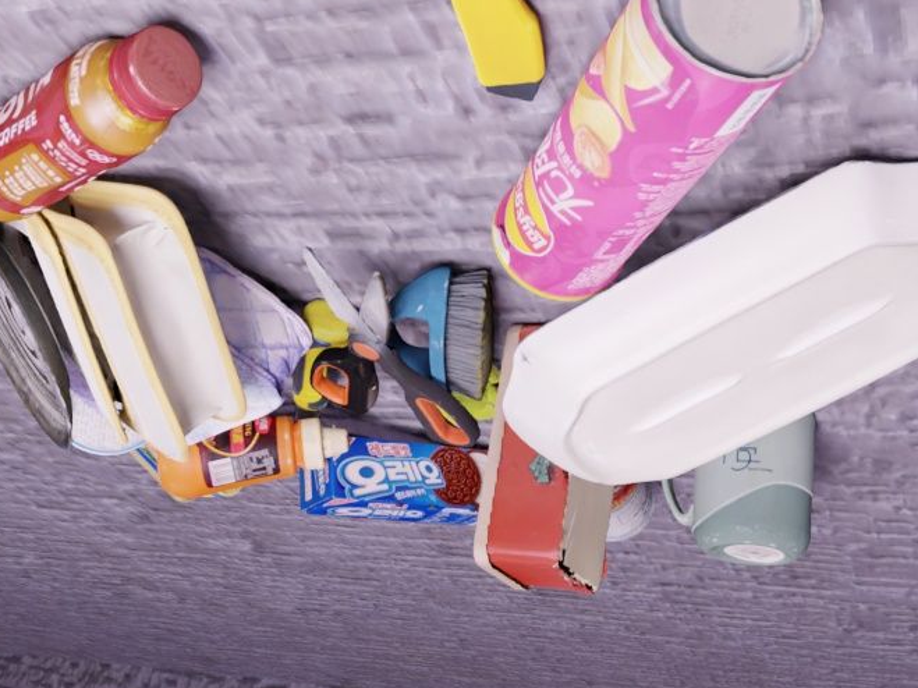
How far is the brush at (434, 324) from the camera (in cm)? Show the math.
Opposite edges: (452, 265), (453, 393)
Actual span across the view ≈ 8.3 cm
Apparent span = √((453 − 452)² + (393 − 265)²) = 128 px
Focal length ≈ 1280 px
Distance = focal length × actual span ÷ apparent span = 1280 × 8.3 ÷ 128 = 83.0 cm
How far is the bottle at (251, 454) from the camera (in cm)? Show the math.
Opposite edges: (159, 482), (345, 429)
Actual span across the view ≈ 15.2 cm
Apparent span = √((345 − 159)² + (482 − 429)²) = 193 px
Distance = focal length × actual span ÷ apparent span = 1280 × 15.2 ÷ 193 = 100.8 cm
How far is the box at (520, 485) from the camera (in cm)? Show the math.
Opposite edges: (537, 326), (504, 584)
Actual span across the view ≈ 17.1 cm
Apparent span = √((537 − 504)² + (584 − 326)²) = 260 px
Distance = focal length × actual span ÷ apparent span = 1280 × 17.1 ÷ 260 = 84.2 cm
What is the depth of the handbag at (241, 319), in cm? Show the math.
Opposite edges: (81, 451), (274, 294)
Actual span across the view ≈ 17.3 cm
Apparent span = √((274 − 81)² + (451 − 294)²) = 249 px
Distance = focal length × actual span ÷ apparent span = 1280 × 17.3 ÷ 249 = 88.9 cm
